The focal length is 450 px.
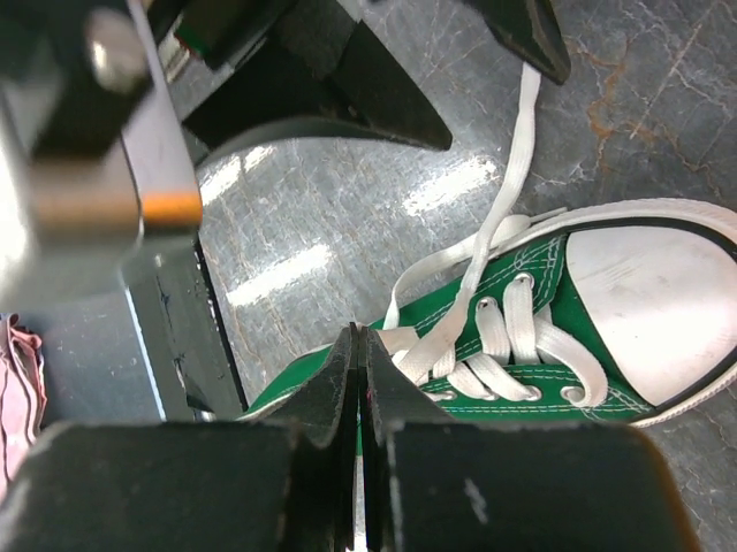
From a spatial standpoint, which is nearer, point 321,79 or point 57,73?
point 57,73

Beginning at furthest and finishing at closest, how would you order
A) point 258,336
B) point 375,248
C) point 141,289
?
point 141,289, point 258,336, point 375,248

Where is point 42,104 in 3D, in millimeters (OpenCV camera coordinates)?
(-33, -18, 45)

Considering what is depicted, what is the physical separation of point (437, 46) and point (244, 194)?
0.173m

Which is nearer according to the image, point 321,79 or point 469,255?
point 321,79

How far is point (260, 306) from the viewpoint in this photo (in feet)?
1.107

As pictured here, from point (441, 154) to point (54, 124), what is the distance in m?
0.213

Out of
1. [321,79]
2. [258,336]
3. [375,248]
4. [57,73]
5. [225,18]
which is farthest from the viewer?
[258,336]

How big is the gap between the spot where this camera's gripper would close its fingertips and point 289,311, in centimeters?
17.9

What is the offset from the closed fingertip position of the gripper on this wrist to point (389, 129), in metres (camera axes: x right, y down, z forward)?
(0.010, -0.075, 0.017)

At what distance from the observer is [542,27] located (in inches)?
5.36

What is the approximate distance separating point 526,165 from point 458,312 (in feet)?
0.265

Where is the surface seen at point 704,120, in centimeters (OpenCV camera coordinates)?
(13.3, -6.2, 17.5)

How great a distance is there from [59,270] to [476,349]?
0.153 m

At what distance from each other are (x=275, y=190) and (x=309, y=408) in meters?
0.253

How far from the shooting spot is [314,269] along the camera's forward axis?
302mm

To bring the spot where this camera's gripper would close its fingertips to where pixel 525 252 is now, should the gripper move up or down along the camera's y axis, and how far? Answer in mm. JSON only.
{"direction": "up", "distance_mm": 31}

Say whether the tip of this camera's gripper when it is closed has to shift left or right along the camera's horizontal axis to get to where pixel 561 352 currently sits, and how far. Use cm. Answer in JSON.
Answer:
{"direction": "right", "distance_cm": 7.5}

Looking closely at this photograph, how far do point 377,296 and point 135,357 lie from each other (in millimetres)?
303

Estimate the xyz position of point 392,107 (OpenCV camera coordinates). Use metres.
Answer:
(0.010, -0.064, 0.171)

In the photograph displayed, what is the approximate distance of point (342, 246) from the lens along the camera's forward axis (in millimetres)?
286

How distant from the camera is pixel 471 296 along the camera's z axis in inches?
7.52

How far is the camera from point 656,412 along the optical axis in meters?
0.170

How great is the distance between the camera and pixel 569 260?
170 millimetres

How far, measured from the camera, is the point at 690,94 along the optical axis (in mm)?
177

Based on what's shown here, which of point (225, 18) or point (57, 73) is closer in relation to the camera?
point (57, 73)

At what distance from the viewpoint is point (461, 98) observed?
23.1 centimetres
